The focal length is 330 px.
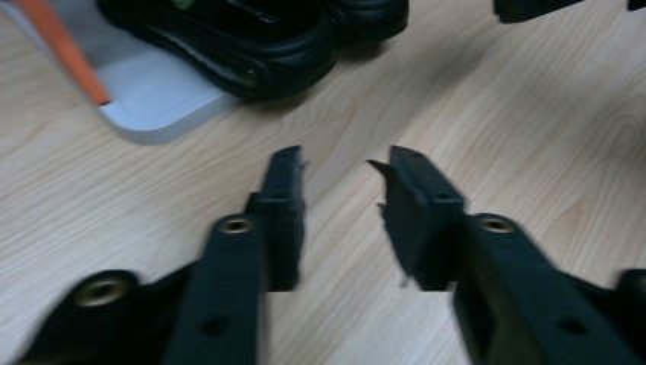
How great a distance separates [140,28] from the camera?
7.57 inches

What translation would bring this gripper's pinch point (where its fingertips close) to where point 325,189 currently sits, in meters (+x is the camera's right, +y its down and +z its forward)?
(-0.004, 0.008, 0.069)

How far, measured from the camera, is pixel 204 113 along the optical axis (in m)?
0.184

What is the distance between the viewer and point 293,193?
84mm

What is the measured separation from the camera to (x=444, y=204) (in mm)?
79

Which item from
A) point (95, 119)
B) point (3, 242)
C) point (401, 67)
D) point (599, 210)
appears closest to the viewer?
point (3, 242)

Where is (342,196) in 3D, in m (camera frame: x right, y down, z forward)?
(0.010, 0.008, 0.176)

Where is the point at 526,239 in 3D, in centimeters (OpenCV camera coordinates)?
(4.4, 1.2, 7.0)

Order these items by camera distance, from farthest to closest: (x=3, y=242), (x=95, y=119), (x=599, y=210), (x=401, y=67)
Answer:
(x=401, y=67) → (x=599, y=210) → (x=95, y=119) → (x=3, y=242)

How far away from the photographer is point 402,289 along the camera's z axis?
6.10 inches

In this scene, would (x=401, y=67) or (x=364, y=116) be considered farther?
(x=401, y=67)

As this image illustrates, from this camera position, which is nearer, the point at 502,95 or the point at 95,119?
the point at 95,119

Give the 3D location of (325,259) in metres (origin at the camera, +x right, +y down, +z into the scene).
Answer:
(0.001, 0.036, 0.156)

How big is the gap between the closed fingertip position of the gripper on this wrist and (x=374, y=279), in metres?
0.072

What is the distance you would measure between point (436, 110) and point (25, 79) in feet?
0.806

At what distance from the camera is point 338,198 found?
0.175 meters

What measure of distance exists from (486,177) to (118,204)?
0.657ft

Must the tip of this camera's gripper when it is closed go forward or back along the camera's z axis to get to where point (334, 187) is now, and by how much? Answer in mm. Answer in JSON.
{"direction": "forward", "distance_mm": 70}

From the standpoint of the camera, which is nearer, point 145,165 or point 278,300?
point 278,300

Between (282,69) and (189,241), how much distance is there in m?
0.094

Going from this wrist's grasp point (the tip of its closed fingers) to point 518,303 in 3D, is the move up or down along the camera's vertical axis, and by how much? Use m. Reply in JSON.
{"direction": "down", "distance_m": 0.025}

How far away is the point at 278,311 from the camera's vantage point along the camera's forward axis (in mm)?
141

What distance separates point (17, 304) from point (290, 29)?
16.9 cm

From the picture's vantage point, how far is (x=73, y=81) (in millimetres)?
188

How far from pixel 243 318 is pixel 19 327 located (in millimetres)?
129

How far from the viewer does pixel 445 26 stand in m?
0.278

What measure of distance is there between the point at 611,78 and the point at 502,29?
9.9 cm
